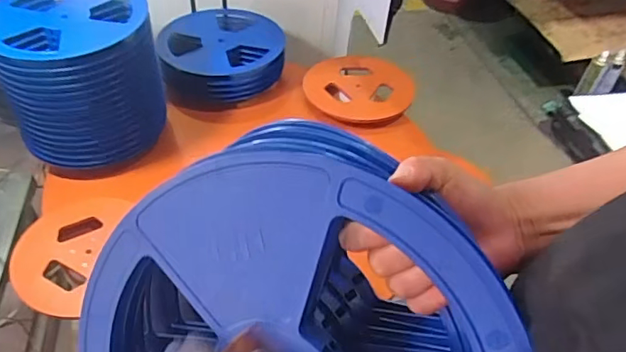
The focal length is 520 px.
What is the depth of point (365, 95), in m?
1.212
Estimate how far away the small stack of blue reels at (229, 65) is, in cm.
125.9
